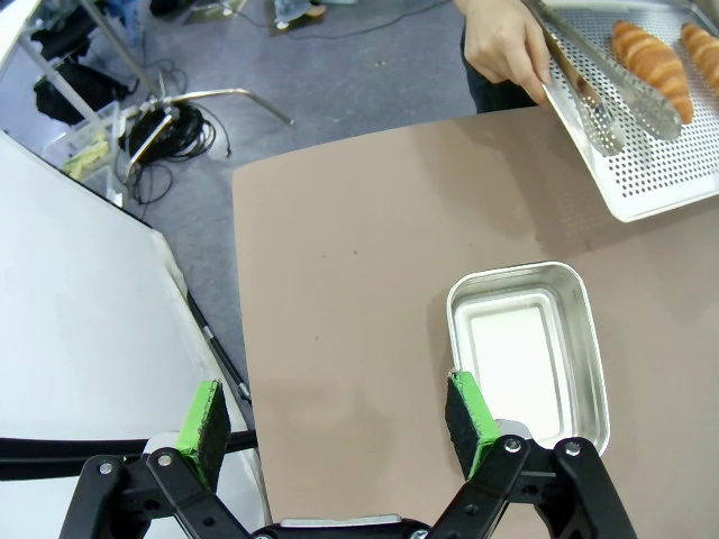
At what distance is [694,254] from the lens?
0.365 metres

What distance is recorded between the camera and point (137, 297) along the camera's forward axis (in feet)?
3.573

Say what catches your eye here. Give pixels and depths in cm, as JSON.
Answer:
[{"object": "brown table", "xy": [338, 258], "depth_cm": 41.4}]

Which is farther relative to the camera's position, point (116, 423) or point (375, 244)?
point (116, 423)

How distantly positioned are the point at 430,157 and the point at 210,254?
46.14 inches

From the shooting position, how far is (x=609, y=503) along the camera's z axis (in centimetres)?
7.0

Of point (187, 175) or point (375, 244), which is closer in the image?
point (375, 244)

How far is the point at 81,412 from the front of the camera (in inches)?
25.23

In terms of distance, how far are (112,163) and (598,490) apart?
1875 mm

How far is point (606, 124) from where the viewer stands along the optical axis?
31.1cm

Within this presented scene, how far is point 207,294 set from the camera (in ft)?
4.537

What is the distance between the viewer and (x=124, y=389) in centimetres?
81.6

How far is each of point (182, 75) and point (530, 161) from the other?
1942 mm

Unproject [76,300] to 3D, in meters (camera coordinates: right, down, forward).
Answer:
(-0.674, 0.060, 0.809)

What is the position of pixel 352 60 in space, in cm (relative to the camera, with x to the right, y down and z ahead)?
(-3.2, -94.8, 162.9)

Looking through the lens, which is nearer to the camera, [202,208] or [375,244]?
[375,244]

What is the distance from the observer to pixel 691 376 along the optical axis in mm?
327

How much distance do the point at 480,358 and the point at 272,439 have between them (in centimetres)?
21.4
